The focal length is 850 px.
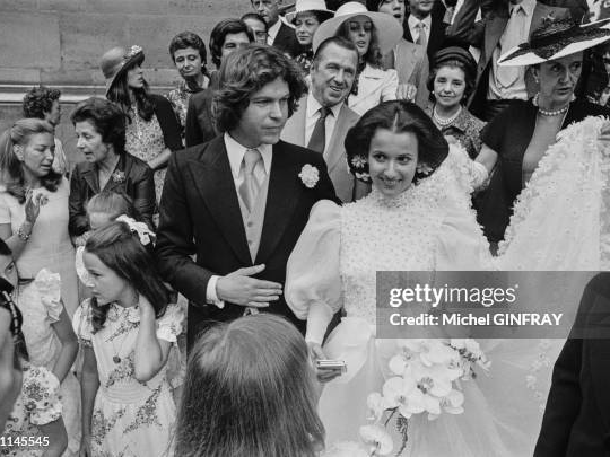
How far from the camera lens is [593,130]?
362 cm

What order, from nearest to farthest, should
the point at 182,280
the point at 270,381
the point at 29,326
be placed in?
1. the point at 270,381
2. the point at 182,280
3. the point at 29,326

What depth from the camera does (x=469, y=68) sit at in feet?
16.1

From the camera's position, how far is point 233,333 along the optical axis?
1.94 m

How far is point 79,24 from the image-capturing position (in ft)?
25.5

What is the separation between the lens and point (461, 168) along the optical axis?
3.69 metres

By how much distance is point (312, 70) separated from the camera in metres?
4.48

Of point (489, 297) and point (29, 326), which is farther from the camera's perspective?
point (29, 326)

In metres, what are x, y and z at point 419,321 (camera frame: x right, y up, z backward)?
(0.46, -0.37, -3.40)

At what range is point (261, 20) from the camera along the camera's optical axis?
654cm

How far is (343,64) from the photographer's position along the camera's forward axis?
4.32m

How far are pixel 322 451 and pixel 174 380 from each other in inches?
68.5

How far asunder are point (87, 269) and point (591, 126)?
7.48ft

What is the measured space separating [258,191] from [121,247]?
2.31ft

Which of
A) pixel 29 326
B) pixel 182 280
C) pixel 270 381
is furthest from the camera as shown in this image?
pixel 29 326

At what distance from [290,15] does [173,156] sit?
3653 mm

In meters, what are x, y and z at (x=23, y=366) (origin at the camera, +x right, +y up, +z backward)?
(-1.07, -0.52, -3.24)

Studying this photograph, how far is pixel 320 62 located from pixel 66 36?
414 cm

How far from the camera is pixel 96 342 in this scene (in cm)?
375

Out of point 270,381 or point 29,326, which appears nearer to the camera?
point 270,381

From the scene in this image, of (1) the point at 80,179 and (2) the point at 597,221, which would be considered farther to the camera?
(1) the point at 80,179

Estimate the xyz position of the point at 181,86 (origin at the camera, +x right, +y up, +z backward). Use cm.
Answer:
(-89, 102, -612)

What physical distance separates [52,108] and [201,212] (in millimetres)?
3255
